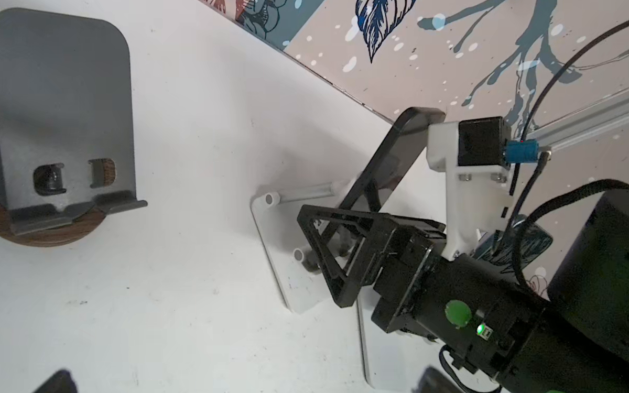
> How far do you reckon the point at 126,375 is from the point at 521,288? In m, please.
0.254 m
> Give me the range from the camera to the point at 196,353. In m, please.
0.253 m
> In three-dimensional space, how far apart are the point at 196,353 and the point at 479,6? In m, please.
0.565 m
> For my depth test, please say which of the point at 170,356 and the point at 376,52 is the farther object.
the point at 376,52
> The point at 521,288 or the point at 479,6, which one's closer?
the point at 521,288
